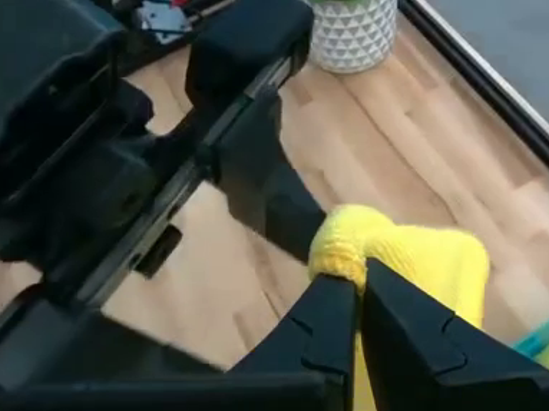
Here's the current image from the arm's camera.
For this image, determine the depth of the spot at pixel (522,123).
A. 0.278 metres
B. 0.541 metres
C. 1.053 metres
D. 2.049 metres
B
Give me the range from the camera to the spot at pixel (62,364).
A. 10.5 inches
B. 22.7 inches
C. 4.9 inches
C
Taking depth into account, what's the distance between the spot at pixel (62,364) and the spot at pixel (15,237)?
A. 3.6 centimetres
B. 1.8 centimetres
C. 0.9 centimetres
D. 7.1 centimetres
A
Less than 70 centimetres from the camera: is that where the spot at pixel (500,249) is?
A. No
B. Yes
B
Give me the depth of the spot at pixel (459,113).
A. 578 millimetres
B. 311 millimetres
A
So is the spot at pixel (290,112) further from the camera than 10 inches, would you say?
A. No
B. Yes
B
